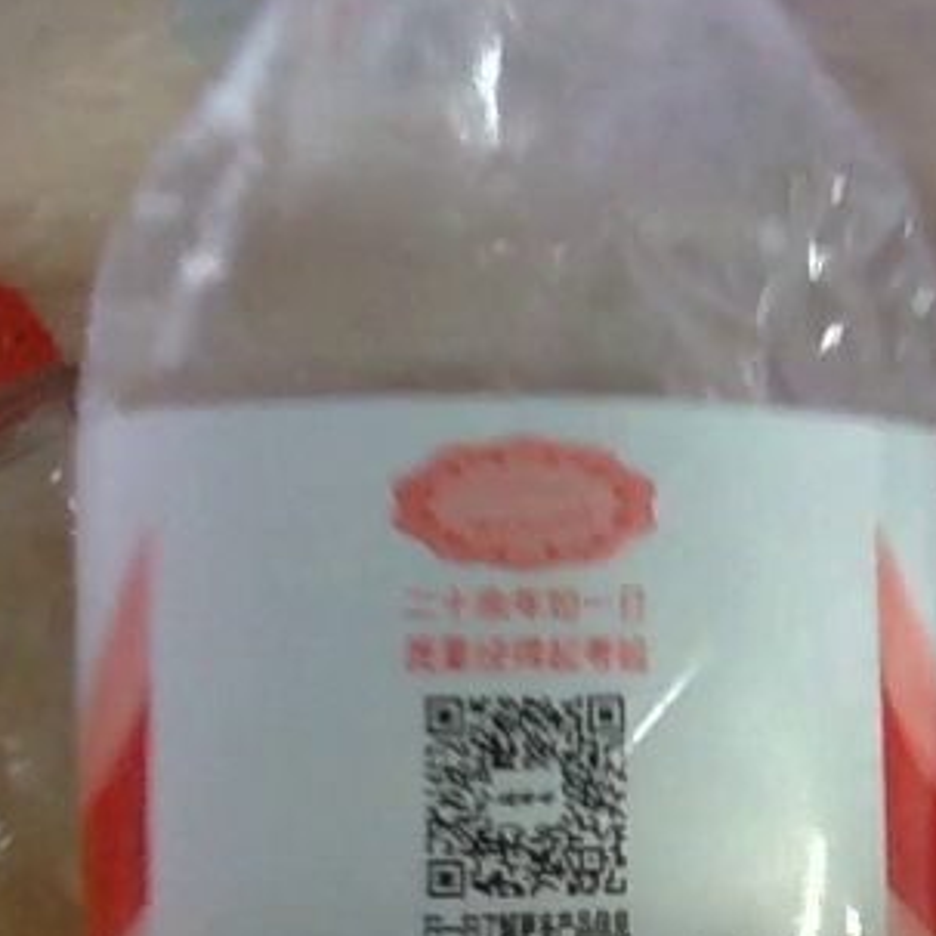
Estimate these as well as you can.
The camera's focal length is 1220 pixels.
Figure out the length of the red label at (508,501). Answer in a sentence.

That's around 16 millimetres.

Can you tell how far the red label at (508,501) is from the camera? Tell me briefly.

Estimated at 76 millimetres.

